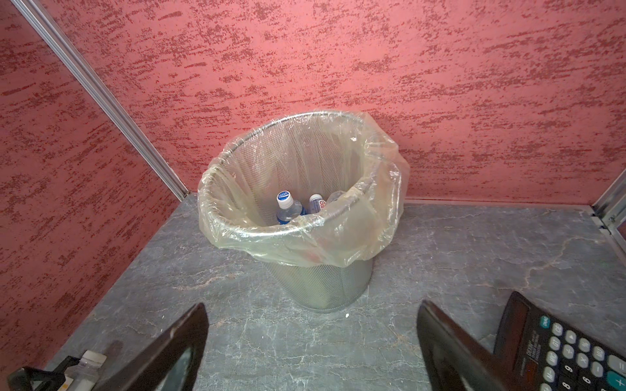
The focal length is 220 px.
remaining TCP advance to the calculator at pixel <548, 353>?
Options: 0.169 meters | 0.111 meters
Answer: 0.111 meters
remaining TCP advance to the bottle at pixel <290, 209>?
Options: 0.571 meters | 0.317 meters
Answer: 0.317 meters
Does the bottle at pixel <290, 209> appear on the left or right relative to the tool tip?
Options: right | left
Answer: left
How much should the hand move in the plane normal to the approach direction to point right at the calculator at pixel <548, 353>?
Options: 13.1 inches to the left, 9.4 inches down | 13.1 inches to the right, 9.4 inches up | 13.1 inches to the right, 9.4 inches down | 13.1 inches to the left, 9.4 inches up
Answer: 13.1 inches to the right, 9.4 inches down
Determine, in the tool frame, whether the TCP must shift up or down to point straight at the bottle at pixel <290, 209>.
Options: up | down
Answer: down
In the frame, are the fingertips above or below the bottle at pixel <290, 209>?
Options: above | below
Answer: below
